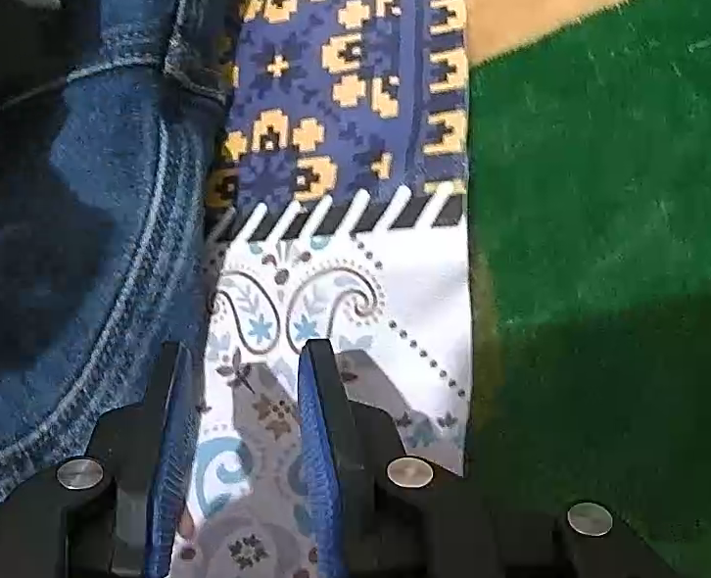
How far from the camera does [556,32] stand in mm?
136

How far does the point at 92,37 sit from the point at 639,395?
0.525ft

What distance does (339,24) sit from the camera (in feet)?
0.520

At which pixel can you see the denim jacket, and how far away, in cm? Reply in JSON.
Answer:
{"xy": [5, 89], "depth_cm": 13.1}

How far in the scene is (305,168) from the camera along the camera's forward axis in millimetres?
154

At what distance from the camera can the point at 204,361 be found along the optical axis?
14.9 cm

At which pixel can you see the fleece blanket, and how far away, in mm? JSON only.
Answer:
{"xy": [681, 177], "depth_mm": 118}

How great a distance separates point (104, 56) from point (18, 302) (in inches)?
2.71

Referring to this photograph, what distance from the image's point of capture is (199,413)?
146 mm

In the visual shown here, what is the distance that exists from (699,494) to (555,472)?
0.032 meters

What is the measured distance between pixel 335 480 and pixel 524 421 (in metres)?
0.061

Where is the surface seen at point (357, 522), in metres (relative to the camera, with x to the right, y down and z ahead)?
(0.001, 0.030, 0.073)

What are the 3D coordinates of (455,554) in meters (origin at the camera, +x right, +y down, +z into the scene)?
(0.012, 0.031, 0.064)

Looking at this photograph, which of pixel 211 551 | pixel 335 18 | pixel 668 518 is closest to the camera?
pixel 668 518

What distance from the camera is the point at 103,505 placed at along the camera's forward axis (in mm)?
74

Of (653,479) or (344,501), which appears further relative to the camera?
(653,479)

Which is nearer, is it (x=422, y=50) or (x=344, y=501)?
(x=344, y=501)

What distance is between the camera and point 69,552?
6.4 centimetres

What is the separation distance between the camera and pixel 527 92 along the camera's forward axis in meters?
0.137
